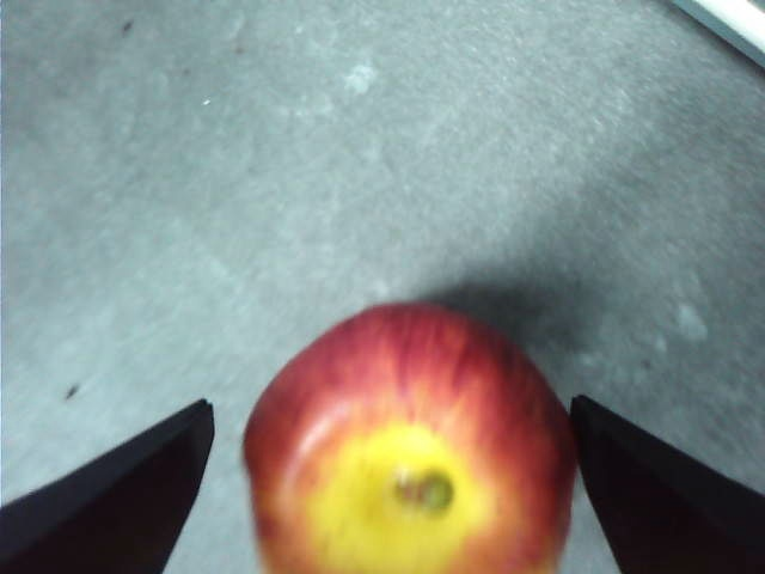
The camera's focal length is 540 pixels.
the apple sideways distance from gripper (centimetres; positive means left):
-0.2
